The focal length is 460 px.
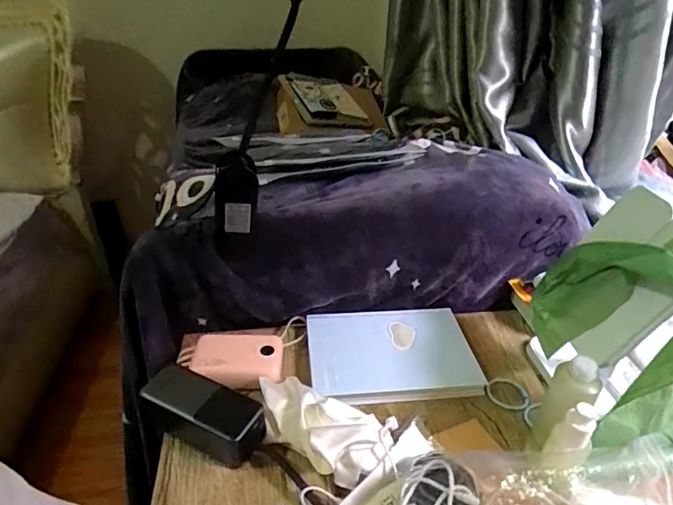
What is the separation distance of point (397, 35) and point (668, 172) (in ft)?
2.521

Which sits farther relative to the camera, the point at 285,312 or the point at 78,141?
the point at 78,141

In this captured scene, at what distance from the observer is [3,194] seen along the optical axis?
1515 millimetres

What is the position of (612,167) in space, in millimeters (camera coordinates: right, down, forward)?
(520, -161, 876)

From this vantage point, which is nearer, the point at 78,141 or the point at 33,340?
the point at 33,340

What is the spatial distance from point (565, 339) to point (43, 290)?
4.835 feet

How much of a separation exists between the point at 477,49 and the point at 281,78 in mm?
661

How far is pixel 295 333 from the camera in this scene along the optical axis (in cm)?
65.5

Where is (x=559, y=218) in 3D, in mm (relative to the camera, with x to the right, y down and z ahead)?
(317, -48, 661)

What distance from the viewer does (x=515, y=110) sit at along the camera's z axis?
0.895 m

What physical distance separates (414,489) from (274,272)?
317 mm

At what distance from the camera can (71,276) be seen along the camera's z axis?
1526mm

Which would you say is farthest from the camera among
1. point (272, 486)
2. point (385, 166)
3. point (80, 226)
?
point (80, 226)

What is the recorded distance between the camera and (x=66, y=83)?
1630 millimetres

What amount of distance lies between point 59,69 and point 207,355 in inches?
60.58

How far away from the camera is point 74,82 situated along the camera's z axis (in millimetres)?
1656

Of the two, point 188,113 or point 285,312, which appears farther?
point 188,113

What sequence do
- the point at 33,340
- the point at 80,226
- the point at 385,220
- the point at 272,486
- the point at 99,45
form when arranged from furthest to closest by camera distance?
the point at 80,226 > the point at 99,45 > the point at 33,340 > the point at 385,220 > the point at 272,486

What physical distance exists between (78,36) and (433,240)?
66.92 inches

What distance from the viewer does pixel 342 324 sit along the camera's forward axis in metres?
0.644

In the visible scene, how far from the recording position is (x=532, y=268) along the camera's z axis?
27.71 inches

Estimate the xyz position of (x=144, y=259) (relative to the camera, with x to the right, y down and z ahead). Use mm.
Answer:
(-239, 9, 576)

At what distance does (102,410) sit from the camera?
55.44 inches
